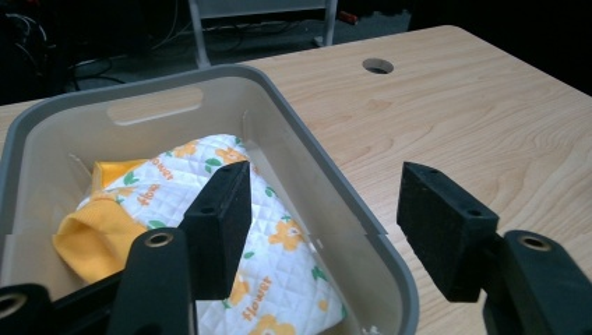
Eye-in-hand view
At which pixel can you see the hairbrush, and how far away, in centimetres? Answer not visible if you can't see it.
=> not visible
Locate the grey bin with one point. Answer not visible if you can't see it.
=> (335, 203)
So which is further, the quilted cloth @ (270, 251) or the spot at (6, 123)? Answer not visible if you can't see it.
=> The spot at (6, 123) sits farther back.
